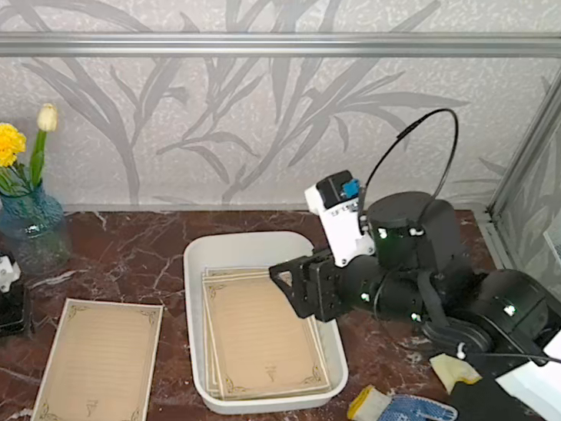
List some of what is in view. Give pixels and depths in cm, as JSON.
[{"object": "blue glass vase", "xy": [34, 227], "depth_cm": 104.5}]
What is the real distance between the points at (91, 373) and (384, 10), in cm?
79.1
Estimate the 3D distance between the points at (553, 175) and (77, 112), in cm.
92.9
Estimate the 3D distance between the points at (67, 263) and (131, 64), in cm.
40.8
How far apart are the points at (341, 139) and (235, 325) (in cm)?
43.9
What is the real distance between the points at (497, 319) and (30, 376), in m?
0.773
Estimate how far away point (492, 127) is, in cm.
112.1
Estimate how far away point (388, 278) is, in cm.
53.5
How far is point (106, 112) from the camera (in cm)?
109.5
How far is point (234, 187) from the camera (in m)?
1.232
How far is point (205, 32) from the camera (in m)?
0.966
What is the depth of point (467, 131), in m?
1.129
